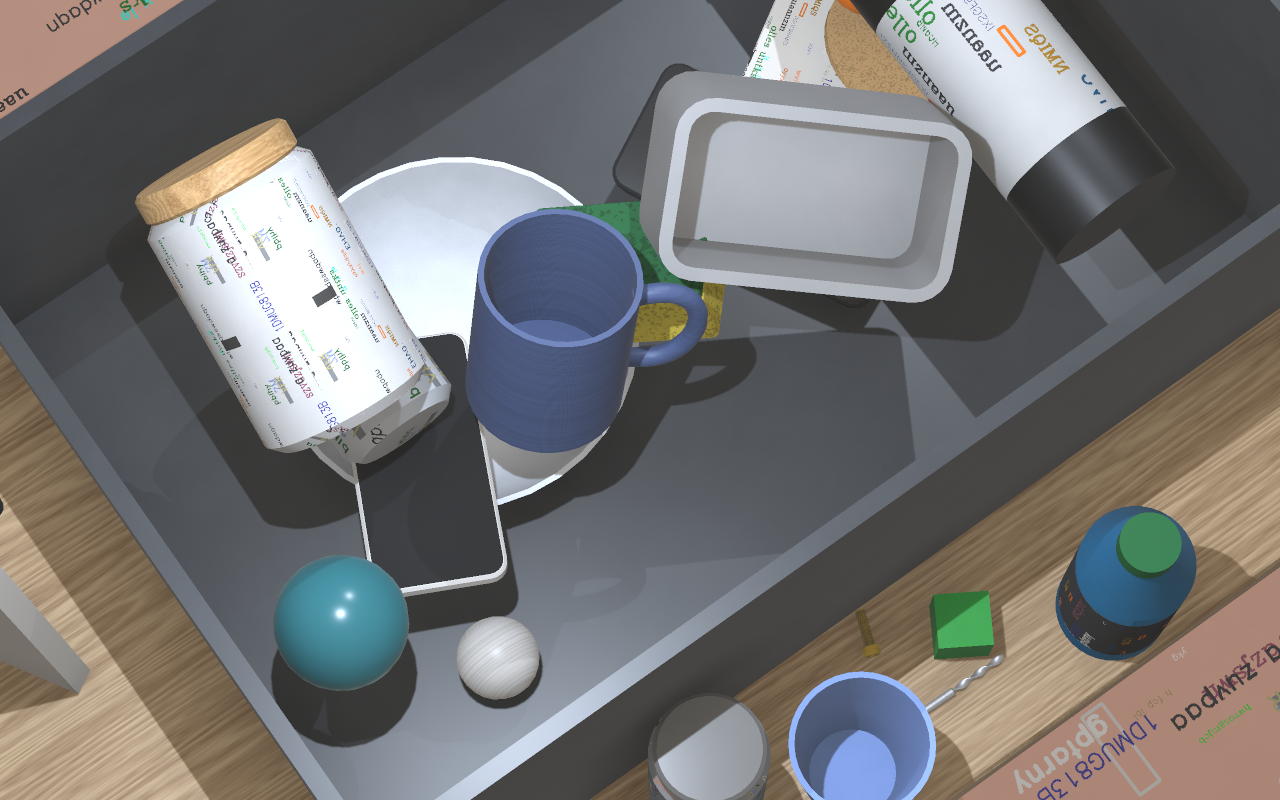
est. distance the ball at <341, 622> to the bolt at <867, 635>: 30 centimetres.
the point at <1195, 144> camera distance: 176 centimetres.
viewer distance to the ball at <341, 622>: 156 centimetres.
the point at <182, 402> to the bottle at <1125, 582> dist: 51 centimetres.
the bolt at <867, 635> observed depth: 169 centimetres.
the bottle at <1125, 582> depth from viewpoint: 158 centimetres.
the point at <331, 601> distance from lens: 156 centimetres.
